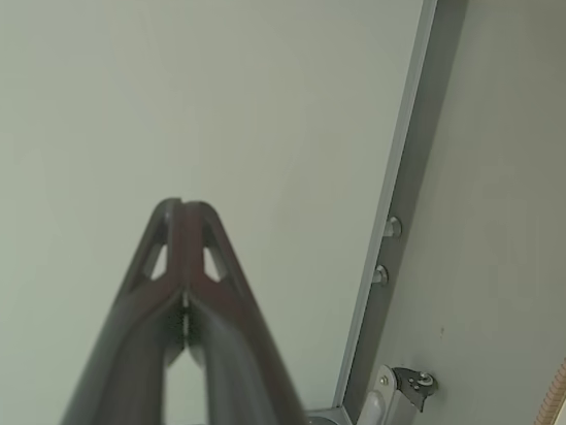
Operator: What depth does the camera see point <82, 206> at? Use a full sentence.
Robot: The image puts point <82, 206> at a depth of 73.1 cm.
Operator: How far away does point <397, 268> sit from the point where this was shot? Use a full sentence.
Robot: The estimated depth of point <397, 268> from the camera is 103.6 cm.
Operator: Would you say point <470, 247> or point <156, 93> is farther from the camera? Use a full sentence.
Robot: As for point <470, 247> and point <156, 93>, the farther away is point <470, 247>.
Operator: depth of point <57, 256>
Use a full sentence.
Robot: Relative to the camera, point <57, 256> sits at a depth of 75.9 cm.
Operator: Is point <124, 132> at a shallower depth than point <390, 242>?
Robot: Yes.
